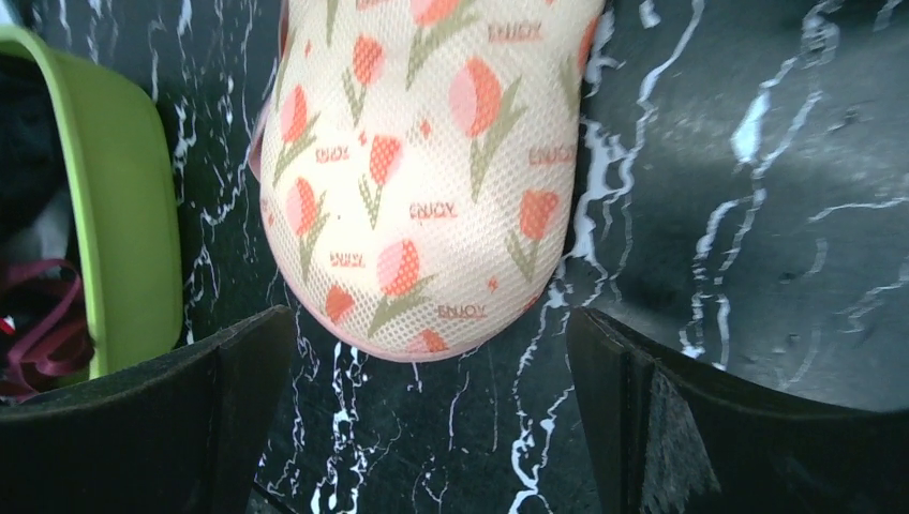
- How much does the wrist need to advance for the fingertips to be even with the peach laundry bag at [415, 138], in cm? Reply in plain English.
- The axial distance from the jaws to the peach laundry bag at [415, 138] is 8.6 cm.
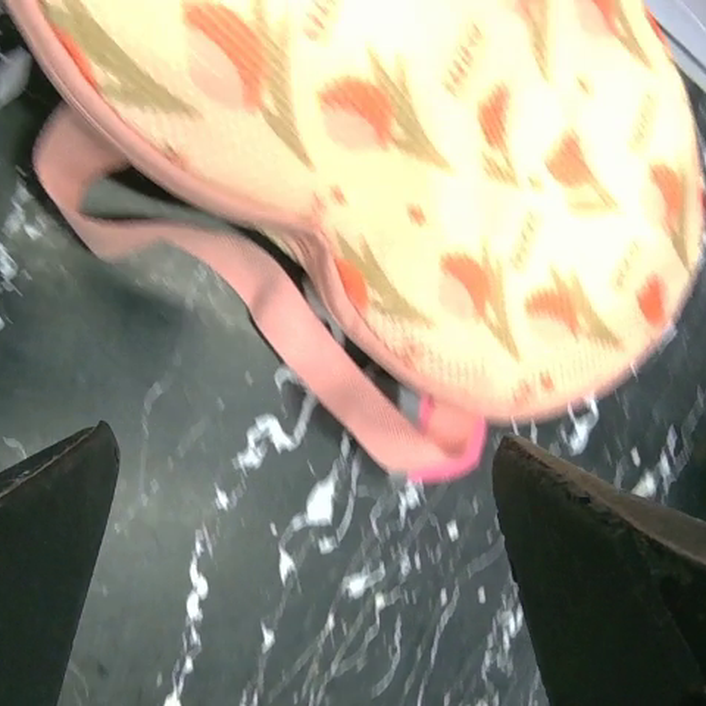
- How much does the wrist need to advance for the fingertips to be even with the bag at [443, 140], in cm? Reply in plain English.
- The axial distance from the jaws to the bag at [443, 140] is 10.5 cm.
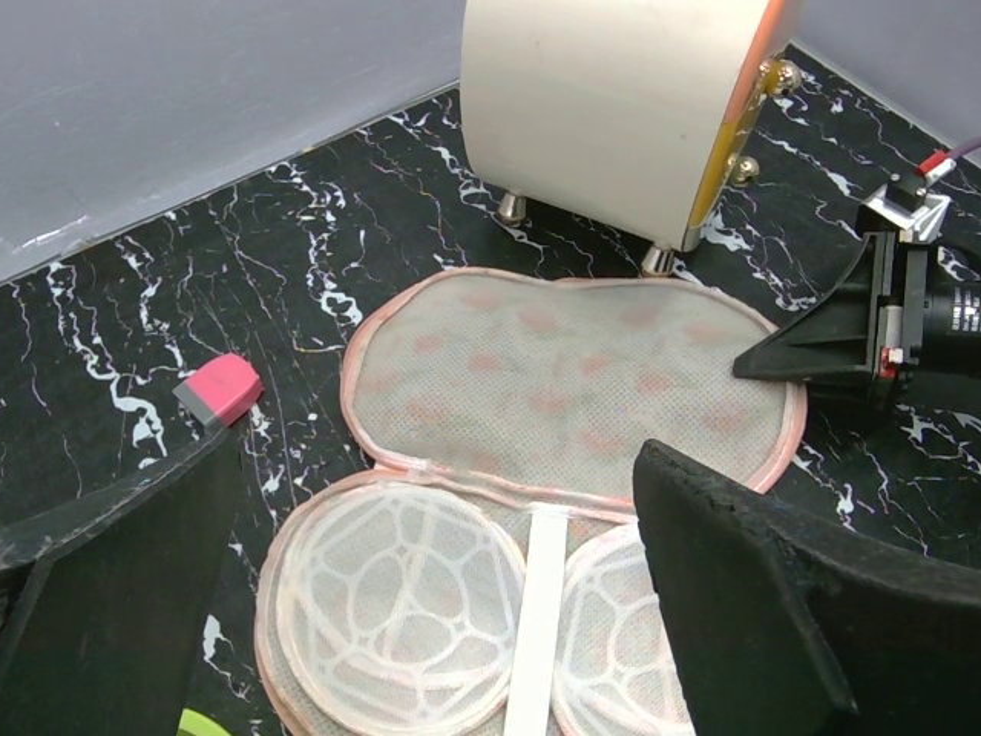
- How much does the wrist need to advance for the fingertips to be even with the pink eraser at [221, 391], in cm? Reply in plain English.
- The axial distance from the jaws to the pink eraser at [221, 391] is 20.6 cm.
